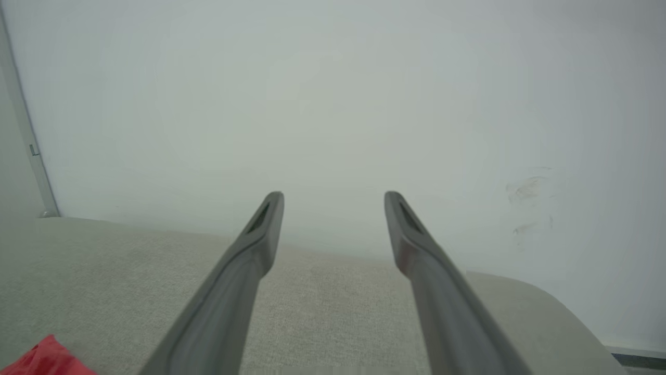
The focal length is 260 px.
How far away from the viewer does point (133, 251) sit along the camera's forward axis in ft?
1.422

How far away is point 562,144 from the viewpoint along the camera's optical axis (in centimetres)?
51.5

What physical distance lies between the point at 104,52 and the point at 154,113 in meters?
0.208

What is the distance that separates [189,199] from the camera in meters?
0.729

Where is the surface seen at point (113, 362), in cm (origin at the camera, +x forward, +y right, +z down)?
(24.4, -22.1, 18.0)

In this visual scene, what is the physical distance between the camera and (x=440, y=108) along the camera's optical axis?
542mm

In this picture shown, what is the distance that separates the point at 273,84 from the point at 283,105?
0.170 feet

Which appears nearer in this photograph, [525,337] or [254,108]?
[525,337]

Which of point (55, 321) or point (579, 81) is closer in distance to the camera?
point (55, 321)

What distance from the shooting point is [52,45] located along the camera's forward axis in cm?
67.6

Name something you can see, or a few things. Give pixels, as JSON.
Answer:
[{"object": "garment", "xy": [47, 356]}]

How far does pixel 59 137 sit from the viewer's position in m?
0.761

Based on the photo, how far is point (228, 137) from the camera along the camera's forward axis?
653mm

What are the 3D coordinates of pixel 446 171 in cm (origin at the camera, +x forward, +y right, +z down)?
(57.6, 25.9, -2.9)

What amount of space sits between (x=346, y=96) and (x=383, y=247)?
0.383 m

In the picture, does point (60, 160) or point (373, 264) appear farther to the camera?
point (60, 160)

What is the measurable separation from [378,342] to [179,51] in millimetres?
741

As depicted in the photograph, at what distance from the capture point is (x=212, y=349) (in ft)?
0.181
